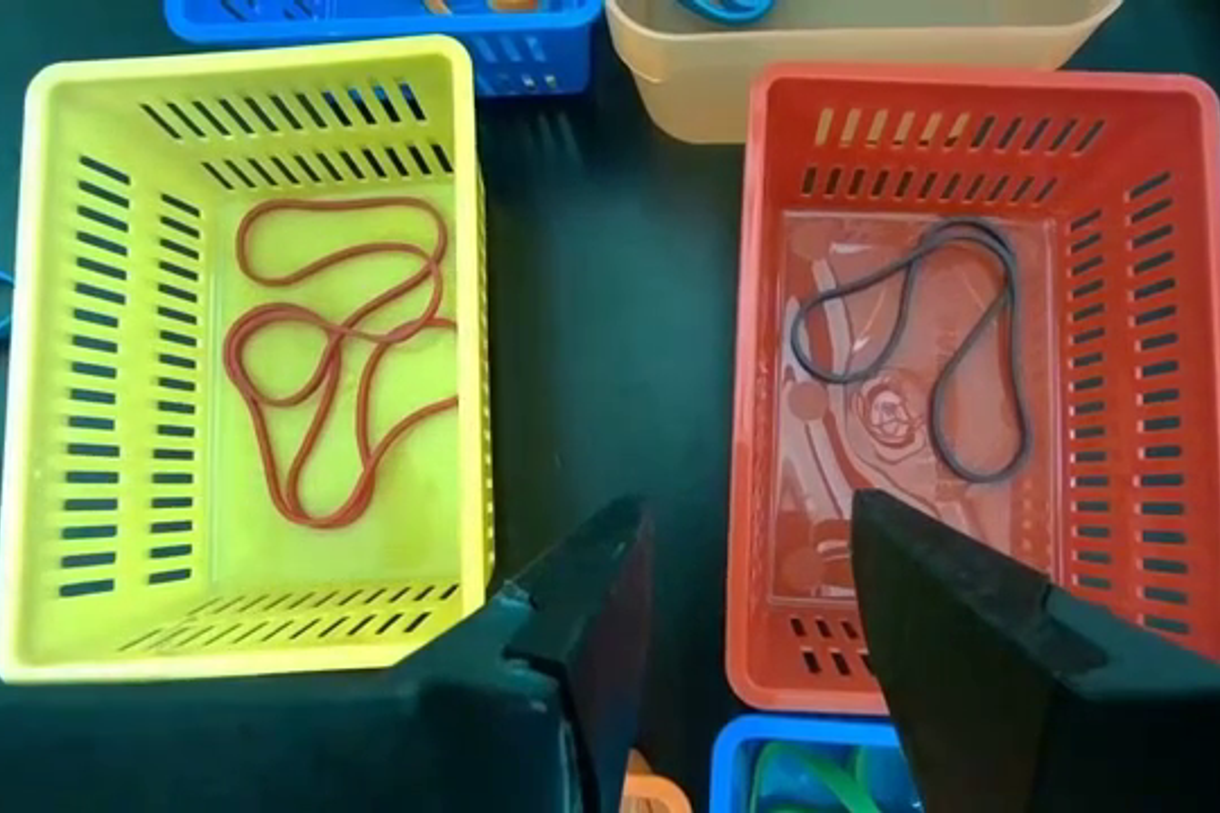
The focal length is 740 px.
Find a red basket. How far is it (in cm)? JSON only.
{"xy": [1072, 156], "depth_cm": 20.0}
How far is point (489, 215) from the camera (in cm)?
23.7
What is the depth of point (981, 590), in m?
0.07
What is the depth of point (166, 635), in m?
0.18
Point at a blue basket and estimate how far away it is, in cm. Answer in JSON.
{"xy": [529, 48], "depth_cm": 19.8}
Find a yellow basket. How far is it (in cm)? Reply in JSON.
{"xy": [163, 583], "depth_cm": 20.6}
